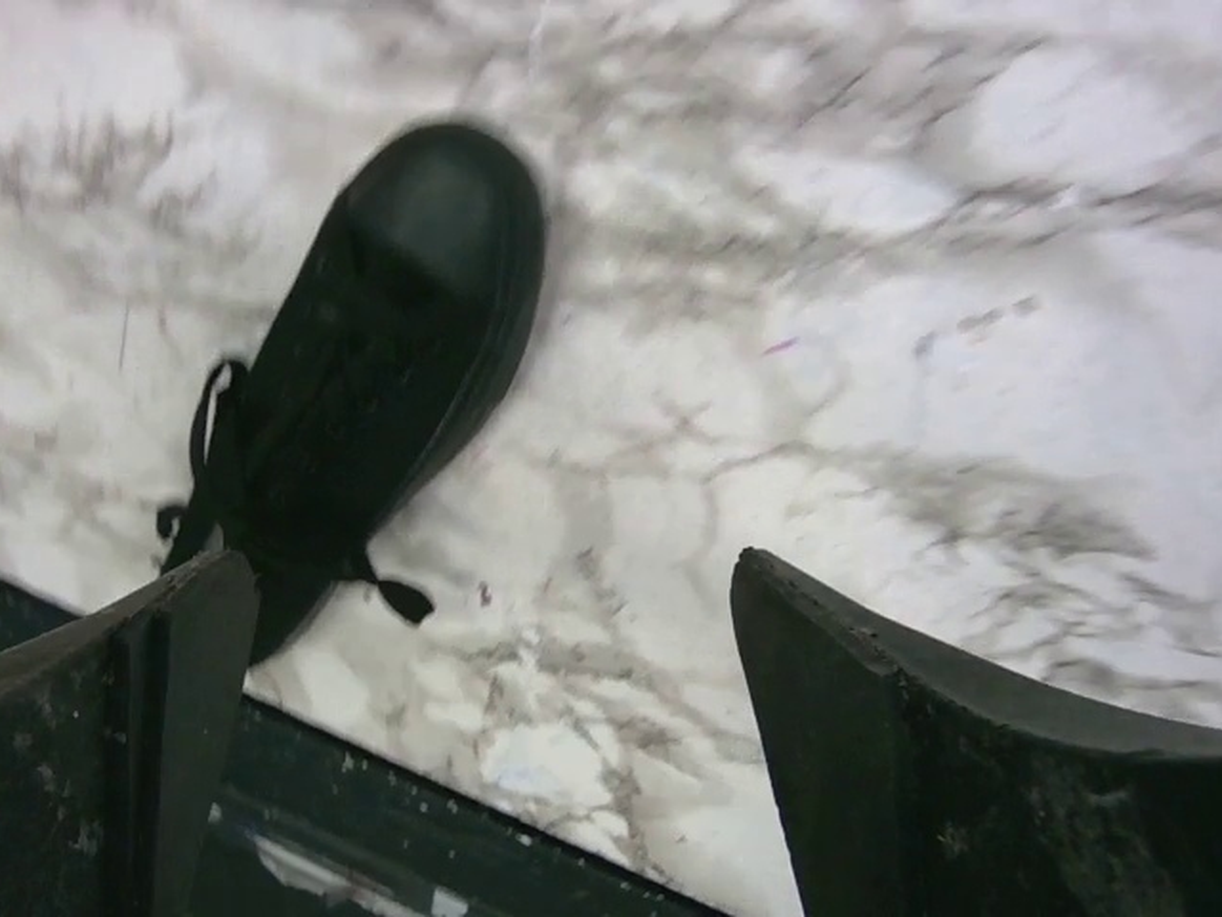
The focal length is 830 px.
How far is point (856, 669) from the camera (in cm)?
9.3
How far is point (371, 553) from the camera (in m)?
0.361
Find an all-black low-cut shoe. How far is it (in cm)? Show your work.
Position in the image: (331, 425)
Opposite edges: (259, 660), (453, 123)
Size in pixels = sqrt((453 - 259)^2 + (660 - 123)^2) = 571 px
Physical size: about 22.4 cm
Depth = focal length * physical size / size in pixels = 830 * 22.4 / 571 = 32.6 cm
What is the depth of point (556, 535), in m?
0.342
